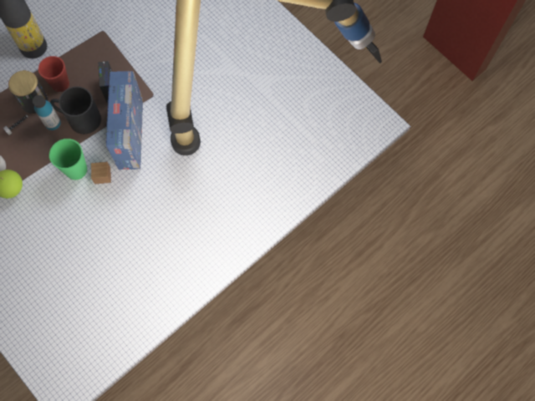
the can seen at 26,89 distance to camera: 1.8 metres
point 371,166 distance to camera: 2.8 metres
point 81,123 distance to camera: 1.8 metres
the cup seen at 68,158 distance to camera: 1.9 metres
